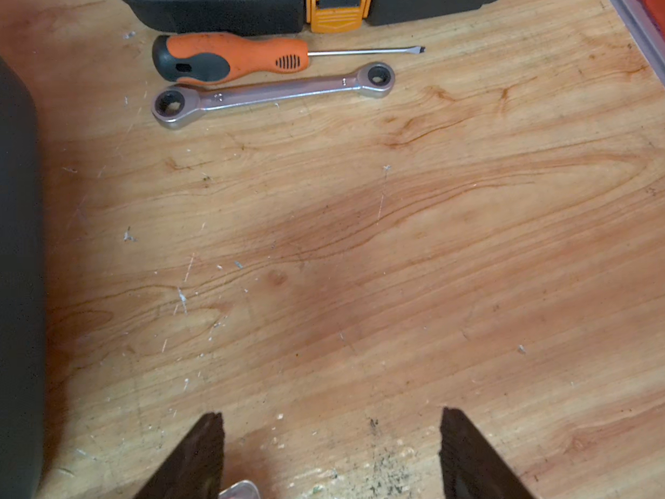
To bring the tool in line with the wrench, nudge it left.
The end effector points straight at the screwdriver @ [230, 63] after shifting 5.9cm to the left and 7.3cm up.
The forward distance from the fingertips along the approach axis to the wrench is 15.7cm.
To be level with the screwdriver, the gripper must still advance 15.3cm.
